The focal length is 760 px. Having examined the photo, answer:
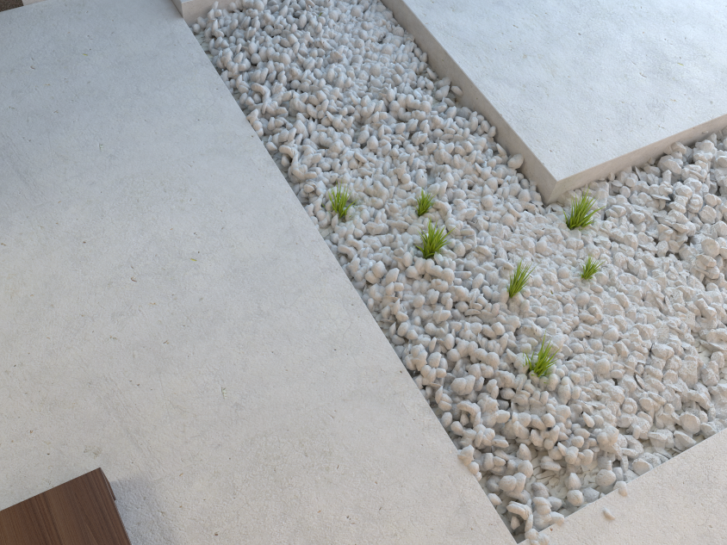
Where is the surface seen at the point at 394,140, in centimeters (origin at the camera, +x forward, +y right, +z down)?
(246, 10, -42)

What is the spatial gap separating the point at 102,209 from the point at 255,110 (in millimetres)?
577

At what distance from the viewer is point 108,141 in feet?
7.61

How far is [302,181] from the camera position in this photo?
236cm

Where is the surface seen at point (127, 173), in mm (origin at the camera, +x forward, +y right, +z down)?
(2256, -698, -292)

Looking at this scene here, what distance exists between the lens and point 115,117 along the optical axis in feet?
7.80

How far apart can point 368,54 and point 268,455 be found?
1.49 meters

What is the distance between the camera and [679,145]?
2.51 m

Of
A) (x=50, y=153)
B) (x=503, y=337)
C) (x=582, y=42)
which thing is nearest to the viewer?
(x=503, y=337)

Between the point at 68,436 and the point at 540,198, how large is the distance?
1517mm

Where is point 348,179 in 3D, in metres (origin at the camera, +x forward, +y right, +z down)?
(2.35, -0.05, -0.28)

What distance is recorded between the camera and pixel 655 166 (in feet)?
8.35

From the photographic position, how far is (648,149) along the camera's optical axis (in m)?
2.46

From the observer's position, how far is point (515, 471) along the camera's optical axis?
6.10 ft

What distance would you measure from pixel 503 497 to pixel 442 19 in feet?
5.42

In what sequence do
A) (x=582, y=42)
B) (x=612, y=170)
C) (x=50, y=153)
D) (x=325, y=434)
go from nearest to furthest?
(x=325, y=434) < (x=50, y=153) < (x=612, y=170) < (x=582, y=42)

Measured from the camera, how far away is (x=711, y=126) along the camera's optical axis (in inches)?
101

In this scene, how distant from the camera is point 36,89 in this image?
7.92ft

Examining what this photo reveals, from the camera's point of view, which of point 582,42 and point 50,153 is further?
point 582,42

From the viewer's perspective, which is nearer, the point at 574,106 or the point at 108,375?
the point at 108,375

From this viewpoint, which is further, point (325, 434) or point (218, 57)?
point (218, 57)

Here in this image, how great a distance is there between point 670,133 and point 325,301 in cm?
125

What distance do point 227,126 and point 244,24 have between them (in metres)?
0.50
